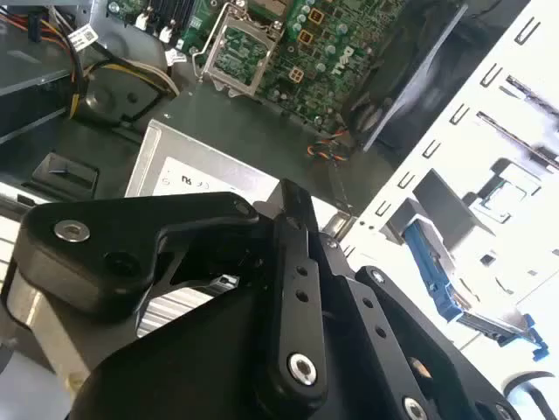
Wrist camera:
Prompt: Tell me the distance between pixel <301, 279> and pixel <59, 299>. [cm]
Response: 5.3cm.

Prompt: Is pixel <51, 103> nearer than 10cm to the camera or not? Answer yes or no.
Response: No.

Prompt: which is nearer, pixel <474, 218> or pixel <382, 322>
Response: Pixel <382, 322>.

